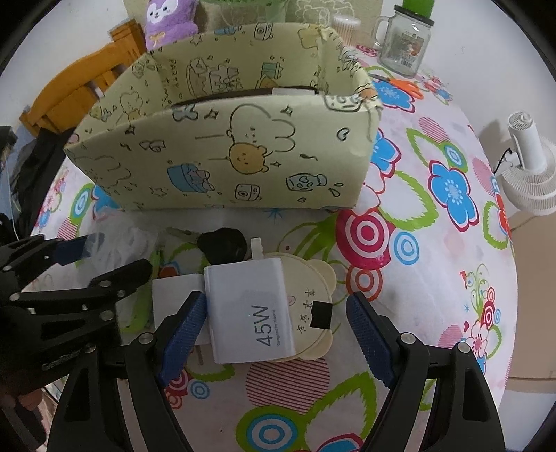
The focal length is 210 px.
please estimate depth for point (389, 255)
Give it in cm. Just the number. 15.0
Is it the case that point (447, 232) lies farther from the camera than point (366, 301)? yep
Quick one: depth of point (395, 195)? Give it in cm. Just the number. 16.7
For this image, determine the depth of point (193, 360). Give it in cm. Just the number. 12.8
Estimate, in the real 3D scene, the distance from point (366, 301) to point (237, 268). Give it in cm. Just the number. 7.1
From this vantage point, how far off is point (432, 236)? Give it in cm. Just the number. 15.3
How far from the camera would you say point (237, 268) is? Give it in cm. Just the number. 11.5
